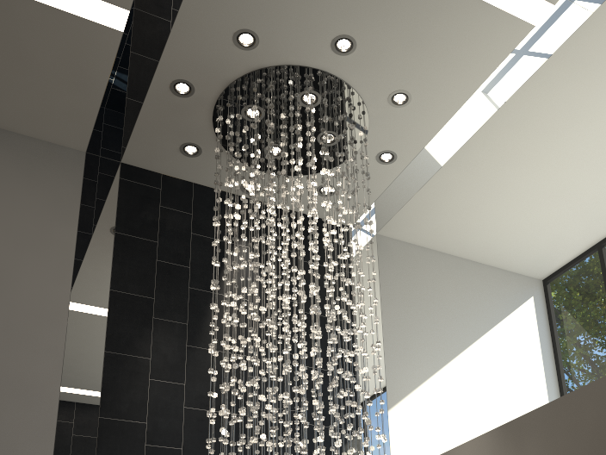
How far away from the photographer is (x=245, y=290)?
5.30 meters

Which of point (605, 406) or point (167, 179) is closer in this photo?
point (605, 406)

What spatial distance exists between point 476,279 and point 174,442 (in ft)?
13.3

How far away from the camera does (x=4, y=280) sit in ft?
19.5

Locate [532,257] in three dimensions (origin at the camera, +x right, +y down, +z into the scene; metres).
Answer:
(2.58, 0.32, 8.35)

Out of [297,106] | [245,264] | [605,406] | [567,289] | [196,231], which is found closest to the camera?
[605,406]

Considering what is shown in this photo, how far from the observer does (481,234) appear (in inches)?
314

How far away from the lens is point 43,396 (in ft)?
18.3

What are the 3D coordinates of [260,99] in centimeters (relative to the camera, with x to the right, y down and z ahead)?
(-33, -98, 636)

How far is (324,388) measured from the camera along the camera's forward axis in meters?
6.66

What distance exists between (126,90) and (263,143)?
1.19 metres

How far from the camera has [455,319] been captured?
7.83 meters

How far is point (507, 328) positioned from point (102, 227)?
4380 millimetres

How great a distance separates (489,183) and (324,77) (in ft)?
6.81

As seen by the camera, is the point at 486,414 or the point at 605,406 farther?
the point at 486,414

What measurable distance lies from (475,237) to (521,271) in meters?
1.00

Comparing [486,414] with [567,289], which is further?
[567,289]

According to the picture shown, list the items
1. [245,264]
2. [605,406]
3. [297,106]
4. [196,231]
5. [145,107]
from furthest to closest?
[196,231] → [145,107] → [297,106] → [245,264] → [605,406]

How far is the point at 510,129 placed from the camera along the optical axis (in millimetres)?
6659

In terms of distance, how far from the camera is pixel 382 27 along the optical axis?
5788 mm

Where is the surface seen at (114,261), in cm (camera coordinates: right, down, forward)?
(-158, 30, 644)

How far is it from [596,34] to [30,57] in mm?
4186

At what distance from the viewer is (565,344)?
8.14m
